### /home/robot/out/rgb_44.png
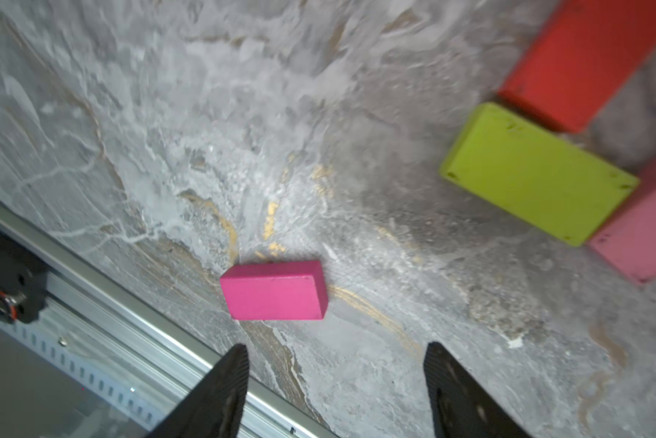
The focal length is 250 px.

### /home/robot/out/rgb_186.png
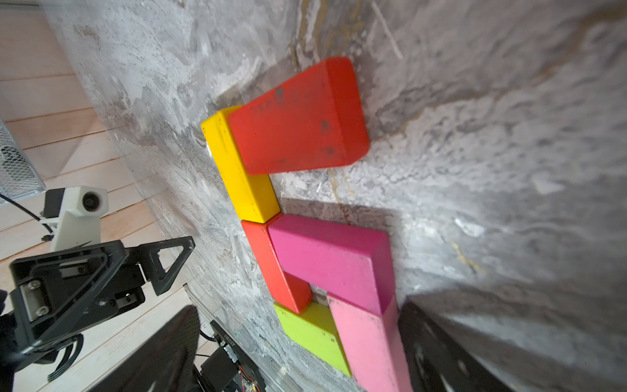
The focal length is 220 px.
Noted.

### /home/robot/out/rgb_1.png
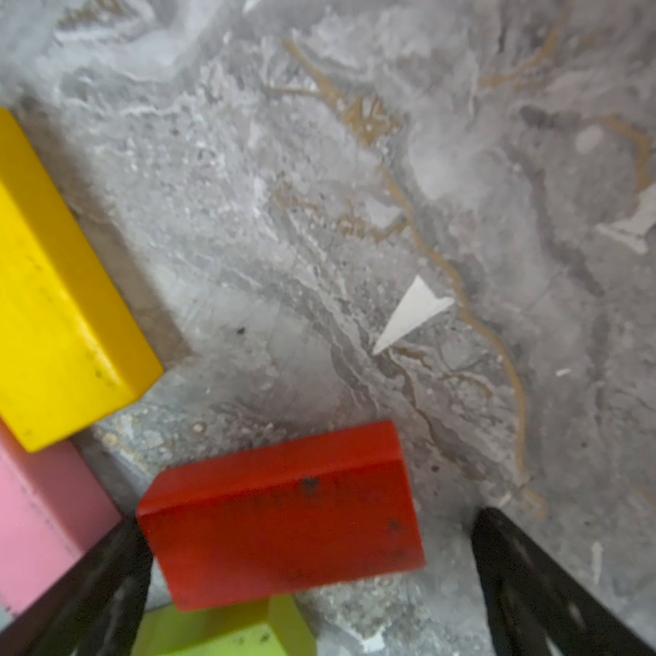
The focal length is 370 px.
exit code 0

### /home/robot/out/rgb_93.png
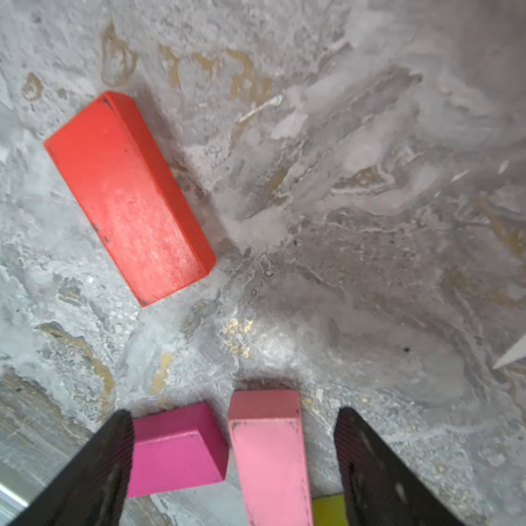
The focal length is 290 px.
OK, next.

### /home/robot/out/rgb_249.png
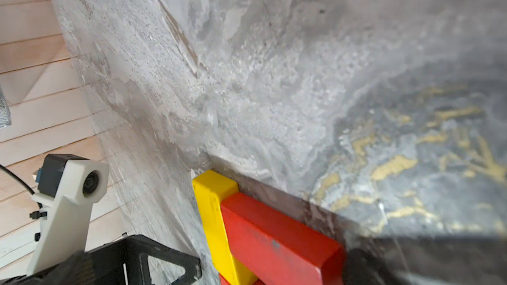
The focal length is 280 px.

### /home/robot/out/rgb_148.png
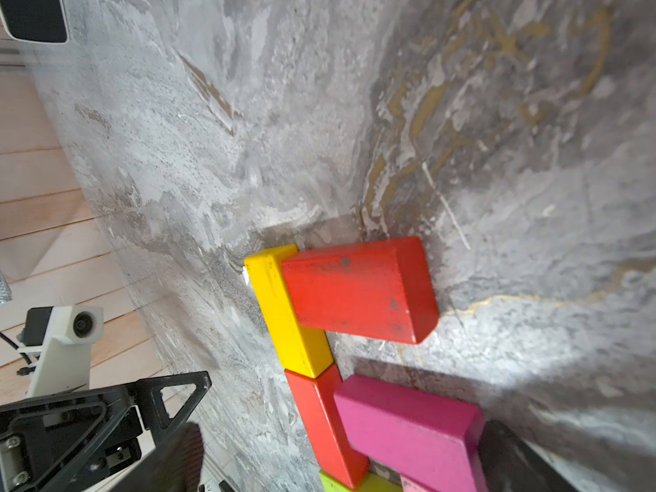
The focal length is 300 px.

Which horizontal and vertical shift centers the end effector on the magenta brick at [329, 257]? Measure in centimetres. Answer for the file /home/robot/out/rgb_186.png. Move the gripper 1.1 cm to the right and 2.2 cm up.
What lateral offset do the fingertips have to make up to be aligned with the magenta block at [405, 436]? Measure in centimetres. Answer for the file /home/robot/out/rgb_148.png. Maybe 2.2 cm to the right.
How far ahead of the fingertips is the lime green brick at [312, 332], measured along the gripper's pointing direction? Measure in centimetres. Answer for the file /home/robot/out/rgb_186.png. I'd say 2.6 cm.
